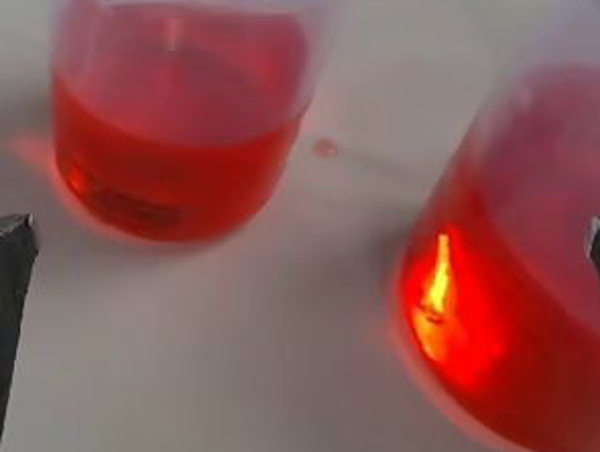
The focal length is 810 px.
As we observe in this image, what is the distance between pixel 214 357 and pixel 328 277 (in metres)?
0.04

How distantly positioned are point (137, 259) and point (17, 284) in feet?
0.37

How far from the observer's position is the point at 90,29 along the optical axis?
16.2cm

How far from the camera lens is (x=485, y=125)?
180 mm

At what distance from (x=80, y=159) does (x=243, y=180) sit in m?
0.04

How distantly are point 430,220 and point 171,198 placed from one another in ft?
0.21

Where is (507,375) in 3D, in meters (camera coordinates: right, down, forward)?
(0.044, 0.032, 0.179)

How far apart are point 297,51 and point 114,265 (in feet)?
0.23

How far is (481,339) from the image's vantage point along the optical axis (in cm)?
17.9

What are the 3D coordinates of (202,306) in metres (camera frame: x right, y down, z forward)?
(-0.025, 0.020, 0.202)

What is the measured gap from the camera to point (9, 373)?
8.8cm

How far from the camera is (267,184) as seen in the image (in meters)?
0.21

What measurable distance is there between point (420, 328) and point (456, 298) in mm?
21

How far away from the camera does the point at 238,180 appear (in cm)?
19.5

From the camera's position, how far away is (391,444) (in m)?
0.20

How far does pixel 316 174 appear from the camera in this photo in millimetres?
233

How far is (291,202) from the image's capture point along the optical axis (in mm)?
226

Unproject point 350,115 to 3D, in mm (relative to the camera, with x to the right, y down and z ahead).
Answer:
(15, -34, 248)
